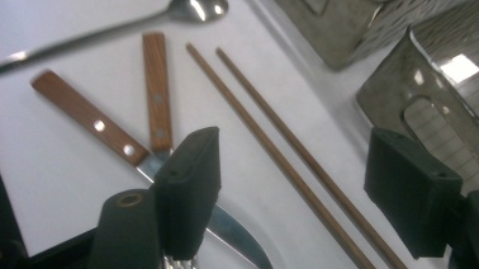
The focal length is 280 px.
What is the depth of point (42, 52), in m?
0.206
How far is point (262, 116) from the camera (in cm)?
21.0
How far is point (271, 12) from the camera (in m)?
0.249
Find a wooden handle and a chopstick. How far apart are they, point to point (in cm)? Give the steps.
Wooden handle: pixel (50, 85), depth ≈ 18.7 cm
Chopstick: pixel (351, 249), depth ≈ 18.1 cm
Gap across the image ≈ 23.1 cm
Depth gap = 18.7 − 18.1 = 0.6 cm
Straight-line distance = √(gap across the image² + depth gap²) = √(23.1² + 0.6²) = 23.1 cm
